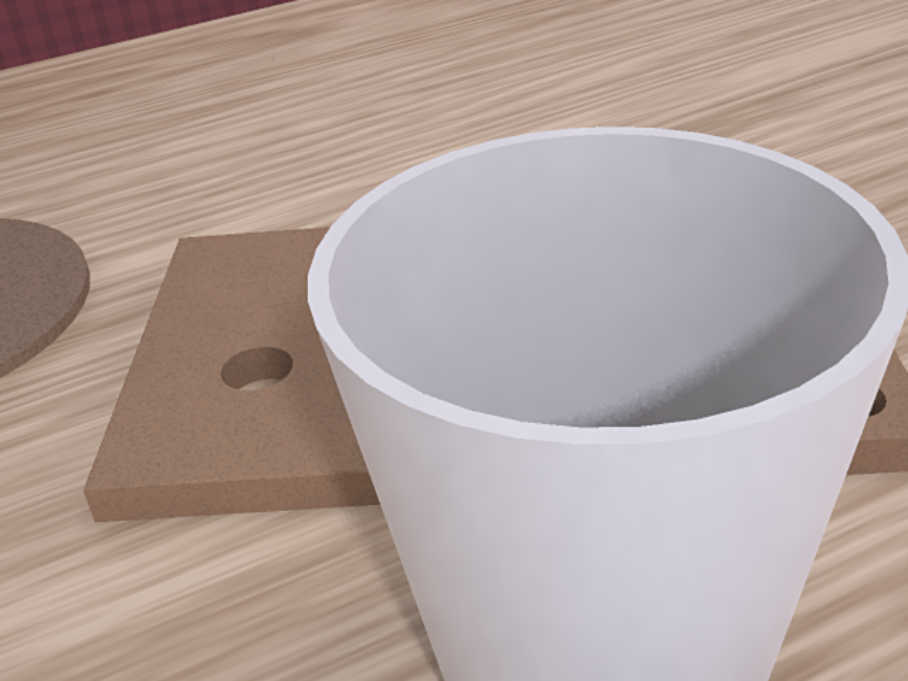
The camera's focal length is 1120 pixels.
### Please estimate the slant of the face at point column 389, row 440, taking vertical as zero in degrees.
9

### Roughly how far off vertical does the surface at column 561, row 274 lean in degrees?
8

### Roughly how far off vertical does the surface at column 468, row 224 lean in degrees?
8

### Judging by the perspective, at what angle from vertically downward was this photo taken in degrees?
55

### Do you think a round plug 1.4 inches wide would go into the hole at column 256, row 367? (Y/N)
N

